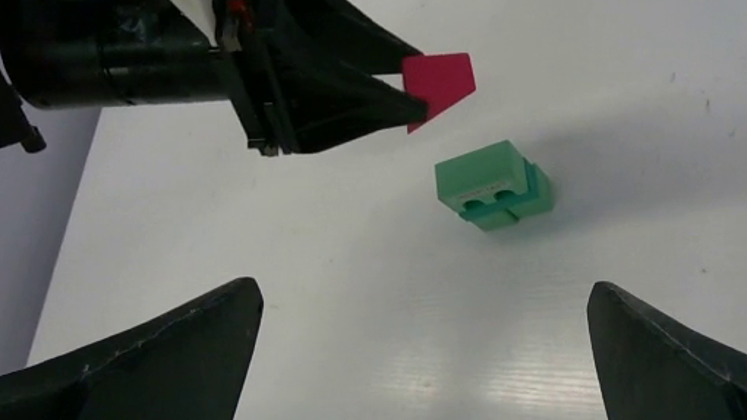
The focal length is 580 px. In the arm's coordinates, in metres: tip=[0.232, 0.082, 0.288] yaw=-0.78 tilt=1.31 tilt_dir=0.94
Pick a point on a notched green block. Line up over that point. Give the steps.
Notched green block: pixel (491, 186)
Going straight down, the gripper lands at: (651, 392)
Gap right in the image ≈ -0.074 m
Gap up in the image ≈ 0.134 m
Image right, in the arm's axes = (cos(yaw), sin(yaw)) = (cos(-0.78), sin(-0.78)) = (0.711, -0.703)
Image up, in the arm's axes = (-sin(yaw), cos(yaw)) = (0.703, 0.711)
Move = gap right × image right + gap up × image up = -0.074 × (0.711, -0.703) + 0.134 × (0.703, 0.711) = (0.042, 0.147) m
Target = tip + move = (0.232, 0.082) + (0.042, 0.147) = (0.274, 0.229) m
Distance to move = √(0.042² + 0.147²) = 0.153 m
Already lined up (within 0.02 m)? 0.153 ≥ 0.02, so no
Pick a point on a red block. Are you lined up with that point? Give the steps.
Red block: pixel (438, 81)
Going straight down, the gripper lands at: (651, 392)
Gap right in the image ≈ -0.067 m
Gap up in the image ≈ 0.167 m
Image right, in the arm's axes = (cos(yaw), sin(yaw)) = (cos(-0.78), sin(-0.78)) = (0.711, -0.703)
Image up, in the arm's axes = (-sin(yaw), cos(yaw)) = (0.703, 0.711)
Move = gap right × image right + gap up × image up = -0.067 × (0.711, -0.703) + 0.167 × (0.703, 0.711) = (0.070, 0.166) m
Target = tip + move = (0.232, 0.082) + (0.070, 0.166) = (0.302, 0.248) m
Distance to move = √(0.070² + 0.166²) = 0.180 m
Lined up (within 0.02 m)? 0.180 ≥ 0.02, so no
